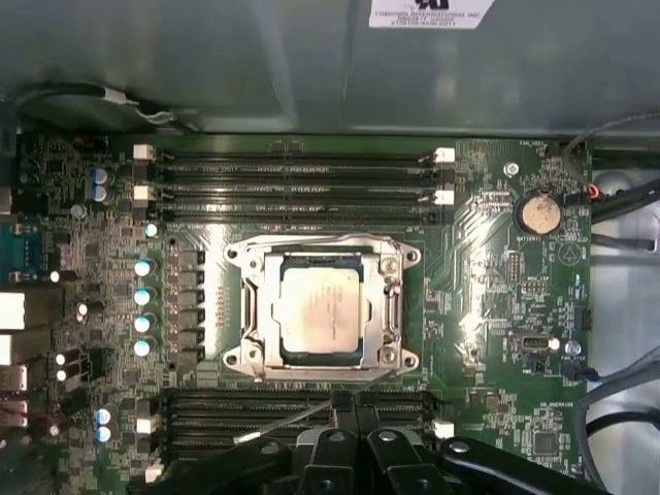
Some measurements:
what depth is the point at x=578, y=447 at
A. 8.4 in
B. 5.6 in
A
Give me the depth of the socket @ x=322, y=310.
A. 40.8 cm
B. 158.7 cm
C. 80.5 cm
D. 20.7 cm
D
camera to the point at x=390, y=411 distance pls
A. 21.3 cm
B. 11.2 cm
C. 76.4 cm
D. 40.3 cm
A
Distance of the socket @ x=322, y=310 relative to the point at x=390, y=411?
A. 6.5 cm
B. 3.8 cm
A
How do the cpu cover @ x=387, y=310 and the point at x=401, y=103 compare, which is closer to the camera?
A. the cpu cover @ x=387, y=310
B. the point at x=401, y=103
B
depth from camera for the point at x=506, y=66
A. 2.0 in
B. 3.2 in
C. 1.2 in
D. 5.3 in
D
